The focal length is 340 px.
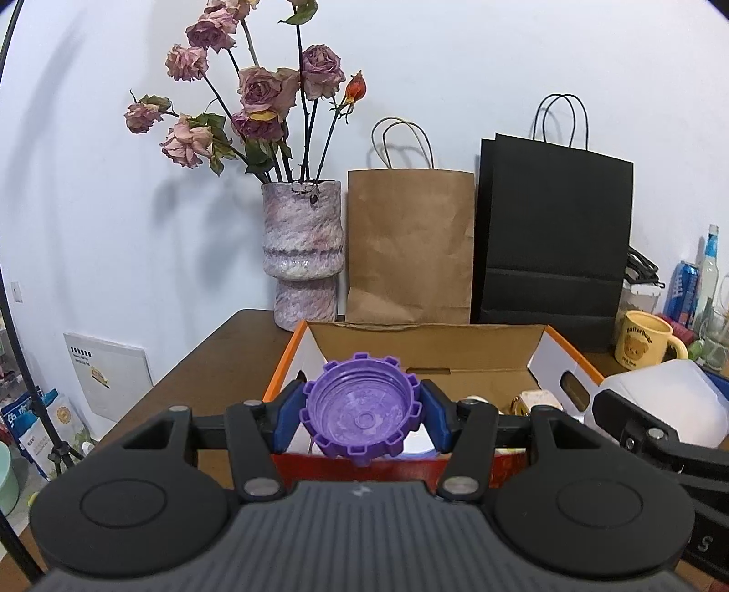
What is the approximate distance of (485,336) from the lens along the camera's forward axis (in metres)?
0.415

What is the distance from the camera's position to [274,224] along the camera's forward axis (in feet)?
1.554

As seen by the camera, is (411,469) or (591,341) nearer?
(411,469)

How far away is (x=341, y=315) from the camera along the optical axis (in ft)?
2.019

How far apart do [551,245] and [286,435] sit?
468 millimetres

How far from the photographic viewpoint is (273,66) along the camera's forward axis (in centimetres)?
49.1

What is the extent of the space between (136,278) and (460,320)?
71.9cm

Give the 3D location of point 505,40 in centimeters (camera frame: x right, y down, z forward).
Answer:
(24.9, -46.1, 42.3)

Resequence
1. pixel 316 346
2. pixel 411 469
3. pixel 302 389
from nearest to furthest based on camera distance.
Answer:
pixel 302 389, pixel 411 469, pixel 316 346

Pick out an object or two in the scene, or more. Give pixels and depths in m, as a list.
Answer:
- dried roses (255, 91): 0.325 m
- white wall (455, 68): 0.459 m
- box (565, 359): 0.350 m

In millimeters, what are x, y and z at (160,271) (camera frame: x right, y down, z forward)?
(-456, -73, 669)

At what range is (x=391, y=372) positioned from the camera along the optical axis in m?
0.147

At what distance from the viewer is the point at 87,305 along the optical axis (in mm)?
744

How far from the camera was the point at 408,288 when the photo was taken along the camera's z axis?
529 millimetres

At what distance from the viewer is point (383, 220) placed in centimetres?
52.0

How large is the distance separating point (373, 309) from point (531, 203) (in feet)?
0.977

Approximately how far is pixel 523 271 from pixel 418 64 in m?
0.383

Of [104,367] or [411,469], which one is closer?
[411,469]
